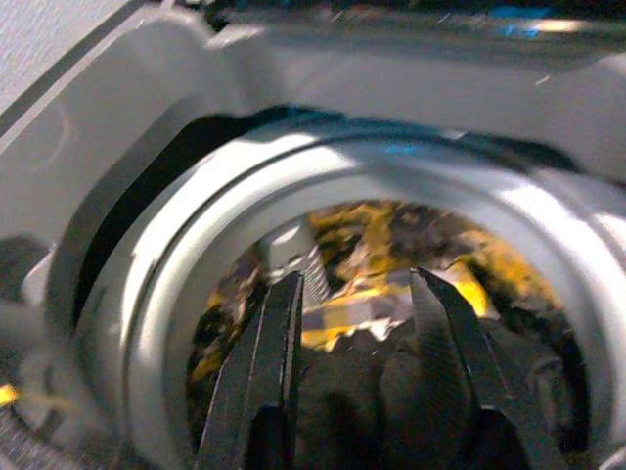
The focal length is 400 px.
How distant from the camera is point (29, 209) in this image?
0.826 feet

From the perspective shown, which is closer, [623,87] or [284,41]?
[623,87]

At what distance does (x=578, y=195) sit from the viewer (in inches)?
11.57

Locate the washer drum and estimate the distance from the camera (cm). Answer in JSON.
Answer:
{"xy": [322, 186], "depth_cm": 41.9}

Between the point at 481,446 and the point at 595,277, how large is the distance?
0.919ft

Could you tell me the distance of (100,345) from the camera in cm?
32.5

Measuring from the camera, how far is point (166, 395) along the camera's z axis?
1.169ft

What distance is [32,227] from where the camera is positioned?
0.250 meters

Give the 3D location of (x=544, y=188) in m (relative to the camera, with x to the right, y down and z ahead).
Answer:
(0.186, -0.033, 0.315)

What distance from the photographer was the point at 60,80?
0.891 feet

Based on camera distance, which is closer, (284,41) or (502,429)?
(502,429)

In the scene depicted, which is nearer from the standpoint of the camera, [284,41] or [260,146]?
[284,41]

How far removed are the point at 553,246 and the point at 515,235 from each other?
36 millimetres

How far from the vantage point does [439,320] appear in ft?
0.283

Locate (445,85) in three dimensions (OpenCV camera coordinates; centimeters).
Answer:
(8.6, -9.3, 25.5)

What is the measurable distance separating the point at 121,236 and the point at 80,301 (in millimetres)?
60

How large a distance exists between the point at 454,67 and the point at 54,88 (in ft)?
0.873

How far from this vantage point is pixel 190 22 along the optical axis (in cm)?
29.4
